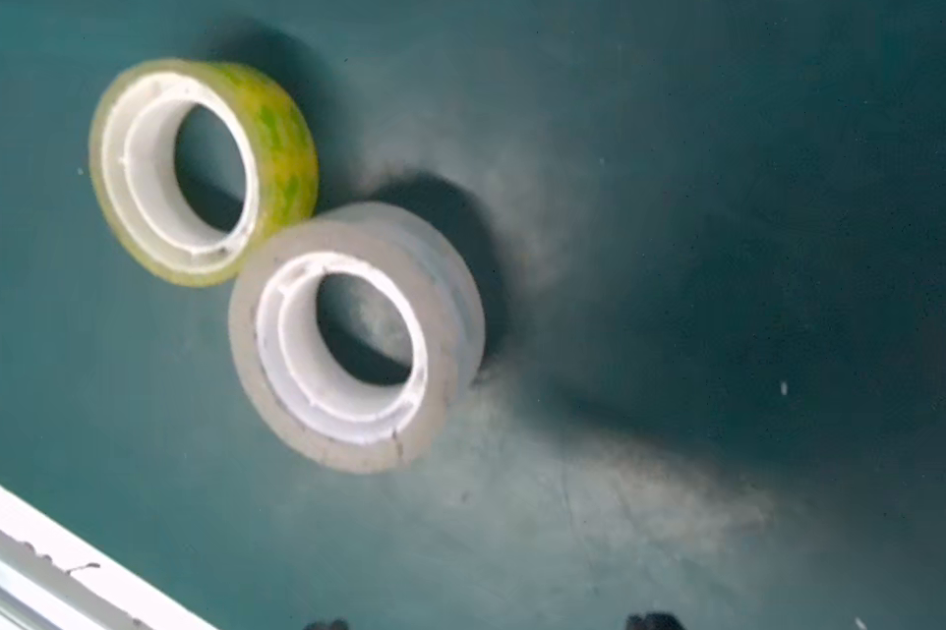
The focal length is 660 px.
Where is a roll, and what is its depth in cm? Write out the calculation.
Location: (182, 248)
Opposite edges: (111, 227), (284, 90)
Span in the image = sqrt((284 - 111)^2 + (227 - 90)^2) = 221 px
Actual span: about 4.3 cm
Depth = focal length * actual span / span in the image = 660 * 4.3 / 221 = 12.8 cm
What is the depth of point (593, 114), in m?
0.118
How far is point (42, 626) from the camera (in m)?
0.195
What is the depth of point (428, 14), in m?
0.122
